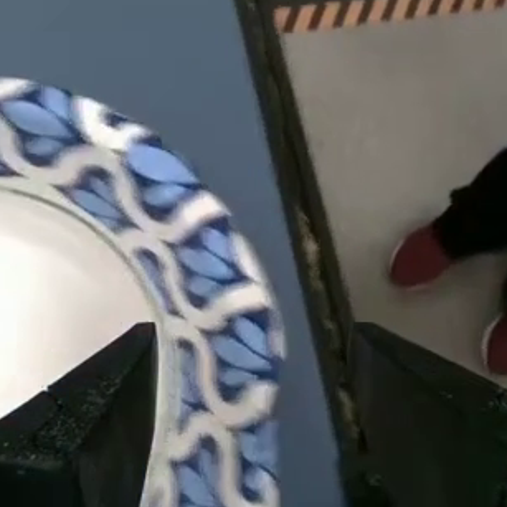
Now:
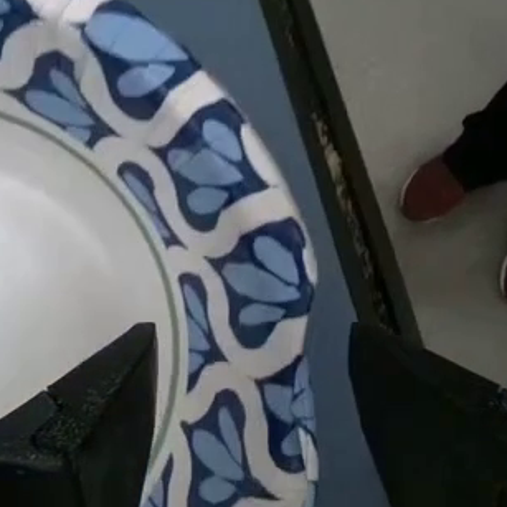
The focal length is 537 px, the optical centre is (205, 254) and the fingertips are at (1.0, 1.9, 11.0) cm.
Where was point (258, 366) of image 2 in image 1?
[235, 418]
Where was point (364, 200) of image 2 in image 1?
[333, 282]
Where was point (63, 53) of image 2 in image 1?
[104, 168]
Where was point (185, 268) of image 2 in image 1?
[182, 333]
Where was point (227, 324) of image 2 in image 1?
[211, 381]
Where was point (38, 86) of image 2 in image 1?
[81, 187]
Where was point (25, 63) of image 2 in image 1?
[73, 170]
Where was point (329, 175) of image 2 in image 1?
[305, 260]
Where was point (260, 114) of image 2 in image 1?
[245, 212]
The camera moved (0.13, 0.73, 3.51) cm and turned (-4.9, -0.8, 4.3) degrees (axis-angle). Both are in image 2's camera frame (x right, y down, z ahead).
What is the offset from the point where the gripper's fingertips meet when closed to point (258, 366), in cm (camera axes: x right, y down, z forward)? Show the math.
Match in image 1: (235, 418)
Lens distortion: small
Corrected for the turn = (235, 418) rotated by (4.9, 0.8, -4.3) degrees = (252, 366)
Shift in x = 252 - 258 = -6 px, too small to triangulate
Estimated depth ~ 11.2 cm
Right of the camera = (x - centre x) * depth / focal length = (258 - 205) * 11.2 / 537 = 1.1 cm
Down from the camera = (y - centre y) * depth / focal length = (366 - 254) * 11.2 / 537 = 2.3 cm
Offset = (right, down, depth) - fingertips = (1.1, 2.3, 11.2) - (1.0, 1.9, 11.0) = (0.1, 0.4, 0.2) cm
Would closing now pinch that exact spot? yes
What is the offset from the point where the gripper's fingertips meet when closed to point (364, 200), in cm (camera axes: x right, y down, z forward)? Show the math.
Match in image 1: (333, 282)
Lens distortion: small
Corrected for the turn = (333, 282) rotated by (4.9, 0.8, -4.3) degrees = (341, 226)
Shift in y = 226 - 200 = 26 px
Pixels from centre = 226 - 254 = -28 px
Depth = (focal length * move down - pixels from centre * move ahead) / shift = (537 * 0.73 - (-28) * 3.51) / 26 = (392.01 - (-98.28)) / 26 = 490.29 / 26 = 18.9 cm
Right of the camera = (x - centre x) * depth / focal length = (364 - 205) * 18.9 / 537 = 5.6 cm
Down from the camera = (y - centre y) * depth / focal length = (200 - 254) * 18.9 / 537 = -1.9 cm
Offset = (right, down, depth) - fingertips = (5.6, -1.9, 18.9) - (1.0, 1.9, 11.0) = (4.6, -3.8, 7.9) cm
Would closing now pinch that exact spot? no
